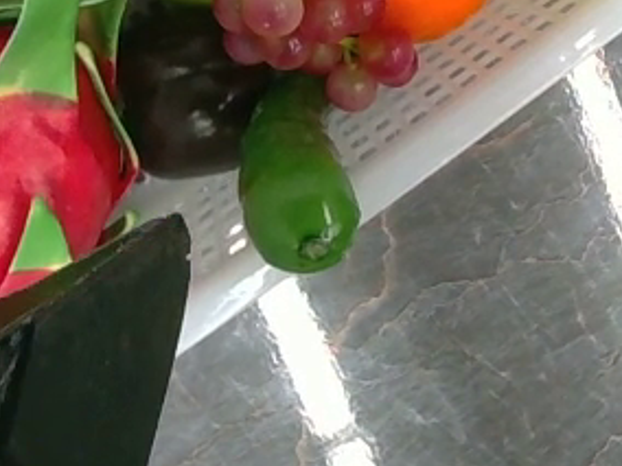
Does the point at <465, 57> appear deeper in the image than the point at <75, 394>? -> Yes
Does the point at <452, 51> appear deeper in the image than the point at <156, 462>? -> No
Does the point at <123, 456> appear deeper in the image than the point at <204, 265>? -> No
Say whether the point at <526, 12> is located less than 24 inches from the camera that shot this. -> Yes
